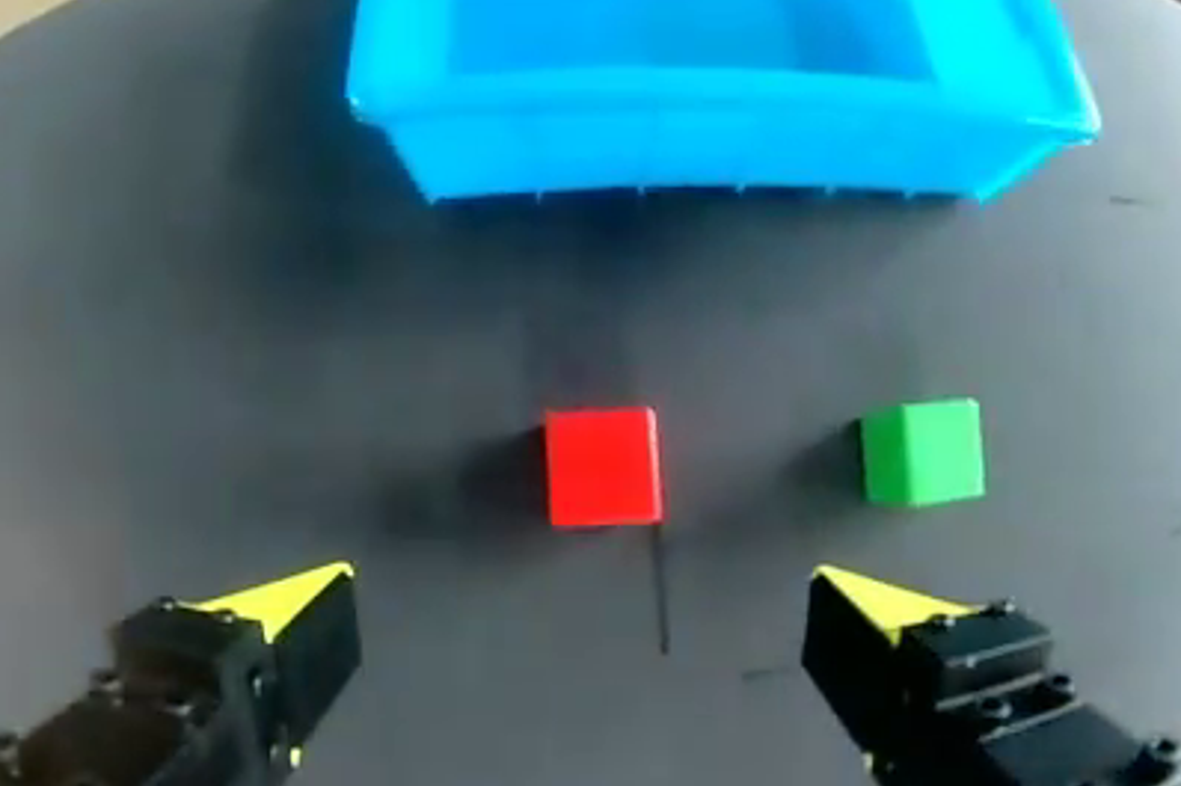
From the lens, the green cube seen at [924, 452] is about 16cm away.
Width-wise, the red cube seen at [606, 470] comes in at 3cm.
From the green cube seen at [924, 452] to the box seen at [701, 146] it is 11cm.
